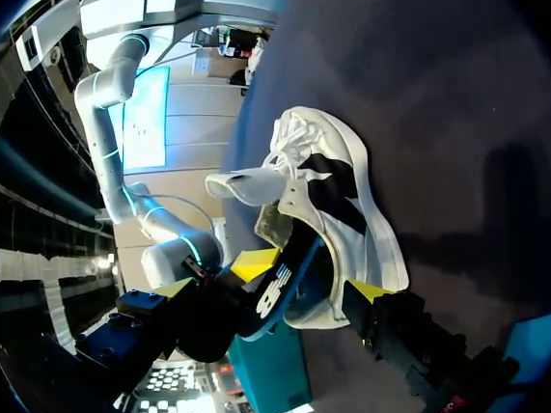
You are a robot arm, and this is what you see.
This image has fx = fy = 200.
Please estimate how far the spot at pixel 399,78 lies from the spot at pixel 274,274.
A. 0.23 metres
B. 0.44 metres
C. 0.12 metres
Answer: A
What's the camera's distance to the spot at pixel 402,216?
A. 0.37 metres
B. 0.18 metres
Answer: B
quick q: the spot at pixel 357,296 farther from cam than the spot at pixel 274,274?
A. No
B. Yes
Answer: A
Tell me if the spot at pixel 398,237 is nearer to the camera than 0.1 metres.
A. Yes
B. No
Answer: B
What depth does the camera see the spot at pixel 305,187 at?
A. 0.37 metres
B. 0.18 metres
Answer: B
